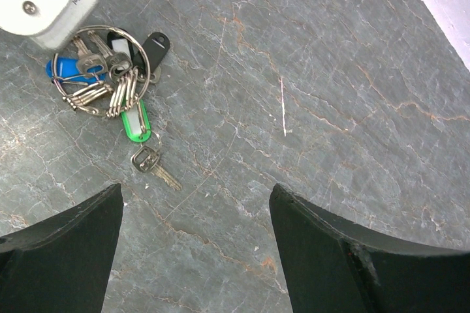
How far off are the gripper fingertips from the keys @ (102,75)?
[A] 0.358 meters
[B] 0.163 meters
B
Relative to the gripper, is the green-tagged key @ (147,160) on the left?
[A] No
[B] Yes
B
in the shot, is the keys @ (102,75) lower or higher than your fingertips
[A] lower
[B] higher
B
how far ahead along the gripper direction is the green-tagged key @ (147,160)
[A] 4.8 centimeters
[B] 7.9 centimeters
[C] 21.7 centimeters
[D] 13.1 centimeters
B
